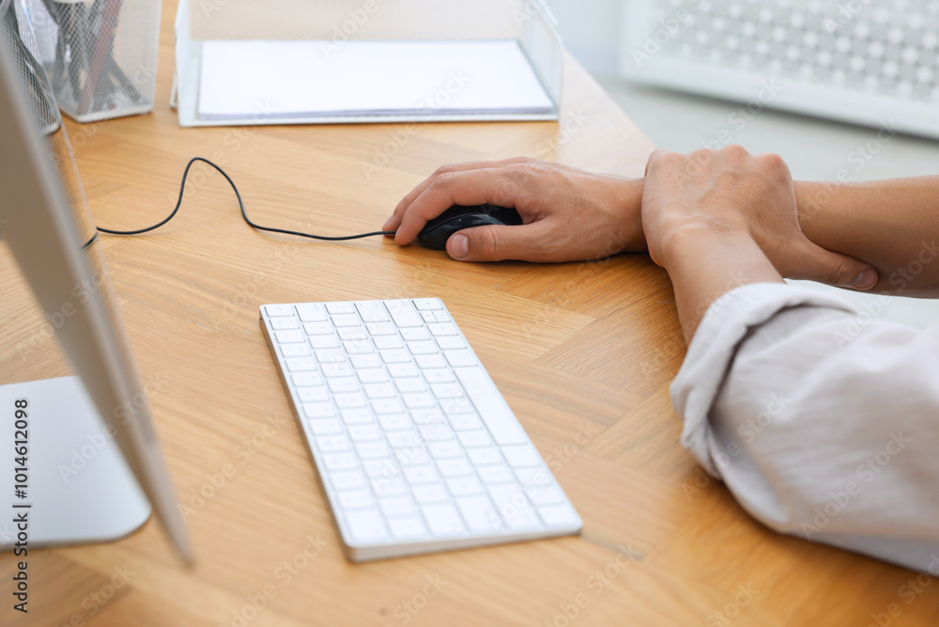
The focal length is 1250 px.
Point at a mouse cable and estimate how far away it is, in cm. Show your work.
Location: (242, 213)
Endpoints: (99, 227), (392, 230)
Size in pixels = √((392 - 99)² + (230 - 227)²) = 293 px
Physical size ≈ 22.2 cm
Distance = focal length · physical size / size in pixels = 1250 · 22.2 / 293 = 94.7 cm
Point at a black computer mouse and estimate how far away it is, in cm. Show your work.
Location: (464, 221)
Endpoints: (417, 236), (515, 210)
Size in pixels = √((515 - 417)² + (236 - 210)²) = 101 px
Physical size ≈ 7.1 cm
Distance = focal length · physical size / size in pixels = 1250 · 7.1 / 101 = 87.9 cm
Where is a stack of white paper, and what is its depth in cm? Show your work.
Location: (367, 80)
Endpoints: (201, 80), (536, 80)
Size in pixels = 536 - 201 = 335 px
Physical size ≈ 30.5 cm
Distance = focal length · physical size / size in pixels = 1250 · 30.5 / 335 = 113.8 cm
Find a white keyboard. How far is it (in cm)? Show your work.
Location: (410, 431)
Endpoints: (286, 306), (517, 538)
Size in pixels = √((517 - 286)² + (538 - 306)²) = 327 px
Physical size ≈ 17.7 cm
Distance = focal length · physical size / size in pixels = 1250 · 17.7 / 327 = 67.7 cm
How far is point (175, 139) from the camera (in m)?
1.025
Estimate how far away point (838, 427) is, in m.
0.636
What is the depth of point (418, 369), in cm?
72.6
